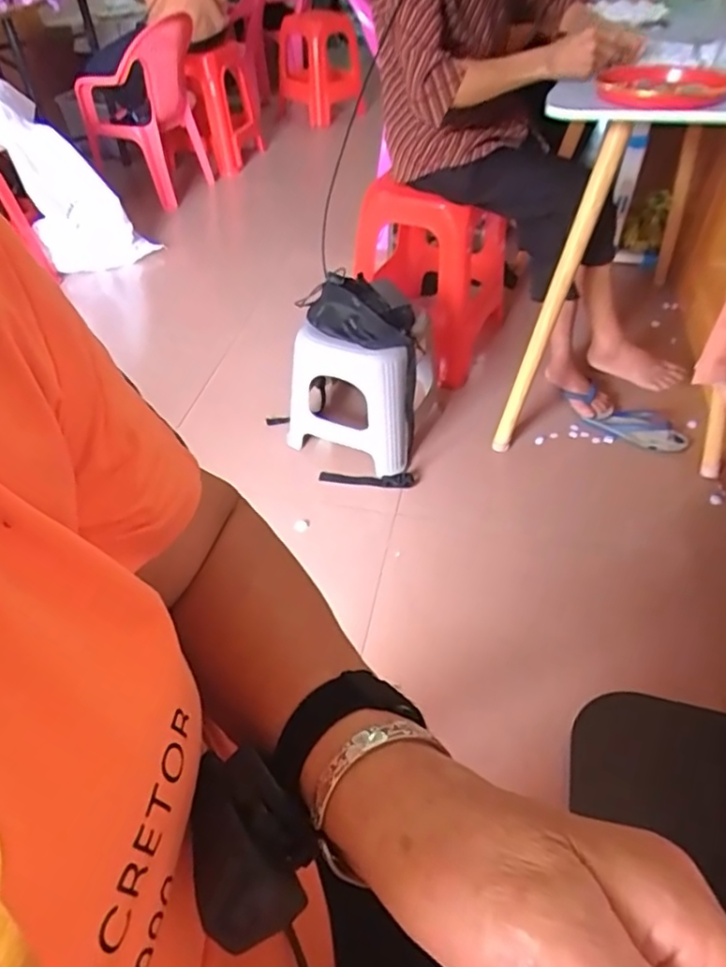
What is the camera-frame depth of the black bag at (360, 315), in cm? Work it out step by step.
Edge pixels: (305, 303), (415, 322)
Physical span across the line of sight ~ 23.4 cm
Apparent span = sqrt((415 - 305)**2 + (322 - 303)**2) = 112 px
Focal length ~ 620 px
Depth = focal length * physical span / apparent span = 620 * 23.4 / 112 = 129.5 cm
